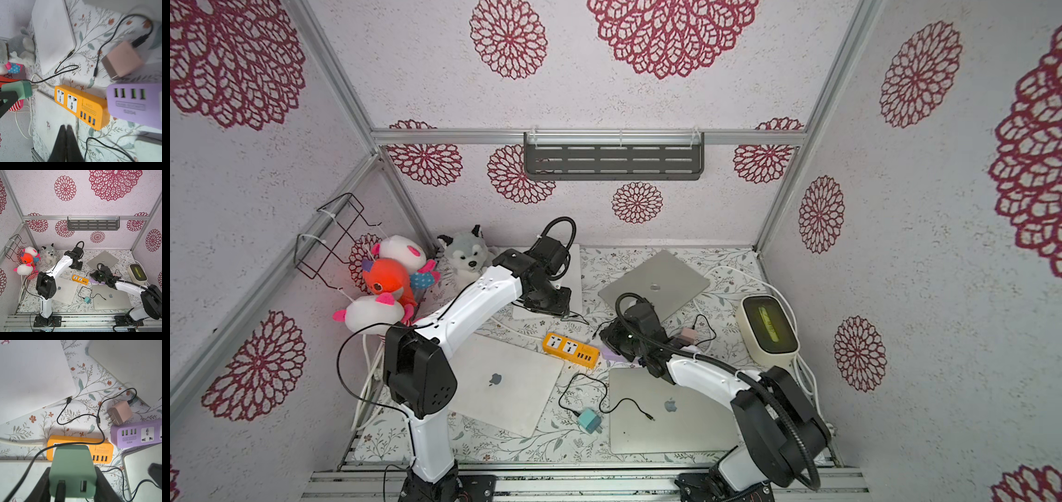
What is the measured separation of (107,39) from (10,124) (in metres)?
0.699

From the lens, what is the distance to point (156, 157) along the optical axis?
0.141 metres

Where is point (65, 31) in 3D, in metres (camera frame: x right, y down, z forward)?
(-0.041, -0.126, 0.241)

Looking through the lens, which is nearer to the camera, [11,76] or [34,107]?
[34,107]

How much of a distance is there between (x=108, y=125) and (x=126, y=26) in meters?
0.171

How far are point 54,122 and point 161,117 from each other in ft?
0.944

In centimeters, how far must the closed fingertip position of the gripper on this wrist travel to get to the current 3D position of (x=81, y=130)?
17.1

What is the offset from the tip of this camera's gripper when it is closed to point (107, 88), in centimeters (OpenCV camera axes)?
(5.8, -3.8, 6.3)

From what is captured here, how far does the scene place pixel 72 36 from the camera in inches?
9.01

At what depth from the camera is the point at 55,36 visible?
0.901ft

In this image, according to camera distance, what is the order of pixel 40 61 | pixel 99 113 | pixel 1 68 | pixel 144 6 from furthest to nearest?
pixel 1 68 > pixel 40 61 > pixel 99 113 > pixel 144 6

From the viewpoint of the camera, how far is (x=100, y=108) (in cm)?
16.9

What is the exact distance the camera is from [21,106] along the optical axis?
0.495m

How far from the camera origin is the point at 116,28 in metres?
0.171

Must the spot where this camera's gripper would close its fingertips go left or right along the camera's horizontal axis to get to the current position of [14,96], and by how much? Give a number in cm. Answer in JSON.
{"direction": "left", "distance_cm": 9.2}

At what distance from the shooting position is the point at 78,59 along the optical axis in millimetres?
237

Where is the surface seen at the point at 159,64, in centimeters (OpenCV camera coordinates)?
(10.2, -2.0, 14.0)

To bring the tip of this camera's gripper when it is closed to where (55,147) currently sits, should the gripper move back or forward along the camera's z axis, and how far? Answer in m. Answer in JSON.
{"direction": "back", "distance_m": 0.031}

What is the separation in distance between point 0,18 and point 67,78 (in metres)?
0.530

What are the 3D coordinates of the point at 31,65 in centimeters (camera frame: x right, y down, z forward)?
(-26.4, -8.0, 44.8)

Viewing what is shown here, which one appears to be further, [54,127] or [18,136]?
[18,136]

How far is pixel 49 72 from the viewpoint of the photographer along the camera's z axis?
0.347 m

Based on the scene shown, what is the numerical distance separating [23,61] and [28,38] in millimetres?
111

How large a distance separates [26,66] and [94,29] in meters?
0.430

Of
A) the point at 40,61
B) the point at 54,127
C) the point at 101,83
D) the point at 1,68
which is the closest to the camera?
the point at 101,83

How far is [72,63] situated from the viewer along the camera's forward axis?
0.253m

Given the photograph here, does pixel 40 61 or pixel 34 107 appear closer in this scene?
pixel 40 61
